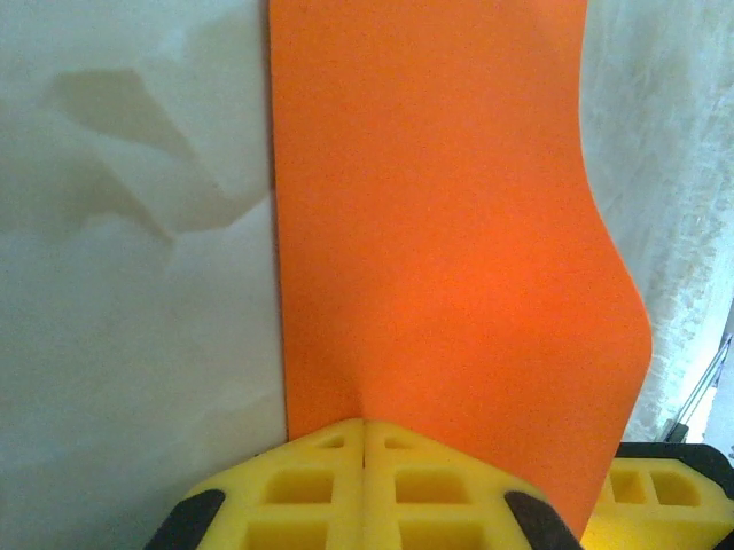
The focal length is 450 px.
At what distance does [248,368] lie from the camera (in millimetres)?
72

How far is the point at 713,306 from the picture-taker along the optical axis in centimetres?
41.2

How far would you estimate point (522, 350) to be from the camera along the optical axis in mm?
117

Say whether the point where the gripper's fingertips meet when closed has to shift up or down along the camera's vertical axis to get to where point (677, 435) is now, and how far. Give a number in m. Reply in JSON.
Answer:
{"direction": "down", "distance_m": 0.119}

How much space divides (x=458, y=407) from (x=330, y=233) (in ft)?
0.193

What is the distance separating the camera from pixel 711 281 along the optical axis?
366 millimetres

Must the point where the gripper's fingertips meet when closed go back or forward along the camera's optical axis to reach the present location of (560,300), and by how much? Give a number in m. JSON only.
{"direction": "forward", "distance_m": 0.027}

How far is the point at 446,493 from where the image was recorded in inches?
2.85

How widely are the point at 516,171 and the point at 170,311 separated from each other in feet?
0.269

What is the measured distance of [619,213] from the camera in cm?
17.4

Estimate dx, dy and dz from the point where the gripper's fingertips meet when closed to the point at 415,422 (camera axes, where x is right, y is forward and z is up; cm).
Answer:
(1.2, 0.8, 0.2)

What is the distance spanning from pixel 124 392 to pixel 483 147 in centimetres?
8.1

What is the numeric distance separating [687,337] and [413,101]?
37.8 centimetres

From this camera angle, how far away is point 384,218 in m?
0.082

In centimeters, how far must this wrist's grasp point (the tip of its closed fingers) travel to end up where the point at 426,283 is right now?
3.6

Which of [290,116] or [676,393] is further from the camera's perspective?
[676,393]

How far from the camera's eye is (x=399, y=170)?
3.22 inches

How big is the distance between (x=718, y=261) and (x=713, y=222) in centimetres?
7.6

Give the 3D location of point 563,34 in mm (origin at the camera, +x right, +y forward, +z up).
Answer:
(49, 108, 59)

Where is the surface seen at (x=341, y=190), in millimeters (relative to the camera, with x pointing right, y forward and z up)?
(-3, 74, 14)

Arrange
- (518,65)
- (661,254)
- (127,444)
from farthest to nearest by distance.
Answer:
1. (661,254)
2. (518,65)
3. (127,444)

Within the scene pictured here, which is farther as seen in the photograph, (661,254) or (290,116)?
(661,254)

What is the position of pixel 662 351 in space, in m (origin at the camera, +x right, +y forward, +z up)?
(0.202, 0.298, -0.048)

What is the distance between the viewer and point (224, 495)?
0.063m

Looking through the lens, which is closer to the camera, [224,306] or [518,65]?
[224,306]

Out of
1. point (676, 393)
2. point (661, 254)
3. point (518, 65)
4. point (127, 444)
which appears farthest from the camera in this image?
point (676, 393)
